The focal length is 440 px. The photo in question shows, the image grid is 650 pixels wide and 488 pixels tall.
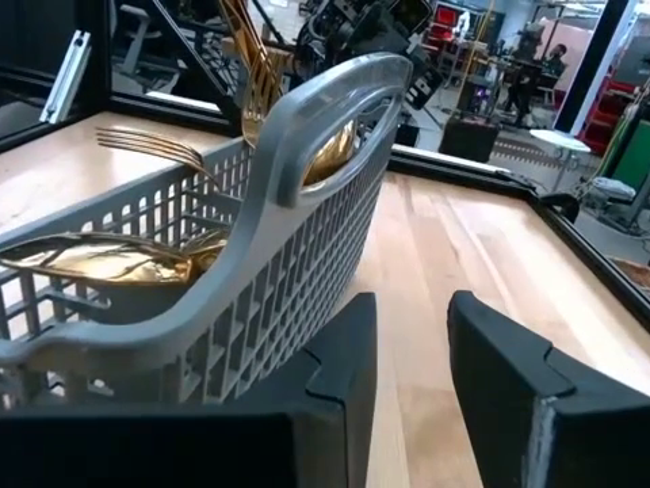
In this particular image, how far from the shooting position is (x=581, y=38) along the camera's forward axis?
3.674 metres

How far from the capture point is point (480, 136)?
3908mm

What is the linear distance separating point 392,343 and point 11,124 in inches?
20.26

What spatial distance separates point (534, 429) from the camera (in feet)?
0.201

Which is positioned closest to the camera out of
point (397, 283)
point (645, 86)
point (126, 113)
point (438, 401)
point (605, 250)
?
point (438, 401)

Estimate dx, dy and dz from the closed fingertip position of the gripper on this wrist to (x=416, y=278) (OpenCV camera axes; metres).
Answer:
(0.069, 0.015, 0.315)

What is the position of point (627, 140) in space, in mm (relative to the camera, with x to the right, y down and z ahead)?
(2912, -999, 3997)

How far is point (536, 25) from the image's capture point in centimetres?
381.5

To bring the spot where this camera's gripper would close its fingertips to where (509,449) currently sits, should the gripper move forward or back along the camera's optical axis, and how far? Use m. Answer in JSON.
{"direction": "back", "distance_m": 0.039}

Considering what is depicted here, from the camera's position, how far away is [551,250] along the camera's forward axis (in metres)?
0.552

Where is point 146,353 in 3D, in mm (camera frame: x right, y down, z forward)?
(-35, 22, 92)

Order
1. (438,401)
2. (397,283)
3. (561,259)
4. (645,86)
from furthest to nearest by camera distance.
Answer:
(645,86) > (561,259) > (397,283) > (438,401)

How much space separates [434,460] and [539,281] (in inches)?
11.42

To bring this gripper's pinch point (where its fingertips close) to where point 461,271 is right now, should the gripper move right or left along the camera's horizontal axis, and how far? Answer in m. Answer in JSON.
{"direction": "right", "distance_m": 0.122}

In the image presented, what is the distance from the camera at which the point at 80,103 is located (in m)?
0.686

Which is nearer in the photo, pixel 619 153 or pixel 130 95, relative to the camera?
pixel 130 95

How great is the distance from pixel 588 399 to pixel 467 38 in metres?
4.579

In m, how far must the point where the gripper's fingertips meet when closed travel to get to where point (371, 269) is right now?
0.315

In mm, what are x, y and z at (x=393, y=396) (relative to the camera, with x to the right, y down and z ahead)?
(45, 100, 288)

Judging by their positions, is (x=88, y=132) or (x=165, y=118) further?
(x=165, y=118)

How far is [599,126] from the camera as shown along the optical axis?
13.794 ft

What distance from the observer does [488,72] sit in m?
4.025

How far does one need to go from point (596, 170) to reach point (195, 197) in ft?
16.116

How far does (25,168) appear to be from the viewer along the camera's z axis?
0.461 m

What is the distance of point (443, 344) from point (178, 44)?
599 millimetres

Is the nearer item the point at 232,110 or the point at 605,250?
the point at 232,110

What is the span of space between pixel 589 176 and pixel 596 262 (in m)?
4.393
